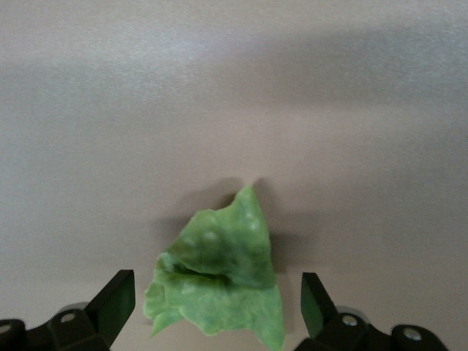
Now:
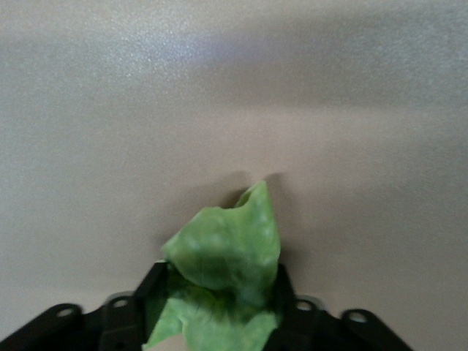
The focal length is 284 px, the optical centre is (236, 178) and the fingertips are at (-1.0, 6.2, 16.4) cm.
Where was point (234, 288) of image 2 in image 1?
[230, 272]
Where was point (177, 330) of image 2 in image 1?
[178, 317]
